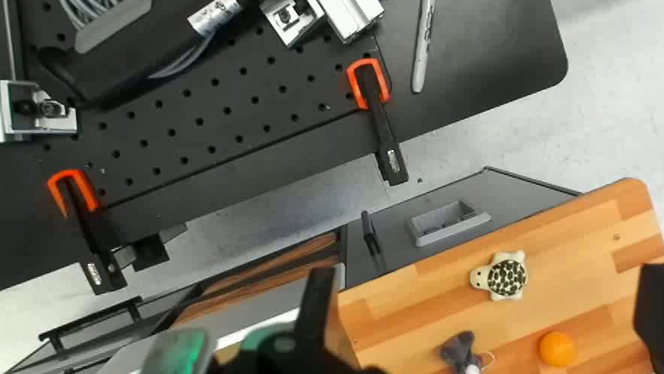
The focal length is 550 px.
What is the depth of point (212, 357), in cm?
10.9
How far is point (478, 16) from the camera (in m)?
0.489
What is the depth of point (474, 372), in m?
0.663
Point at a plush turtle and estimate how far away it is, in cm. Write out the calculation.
Position in the image: (499, 277)
Edge pixels: (470, 278), (527, 274)
Size in pixels = sqrt((527 - 470)**2 + (278 - 274)**2) = 57 px
Actual size ~ 6.8 cm
Distance = focal length * actual size / size in pixels = 550 * 6.8 / 57 = 65.6 cm
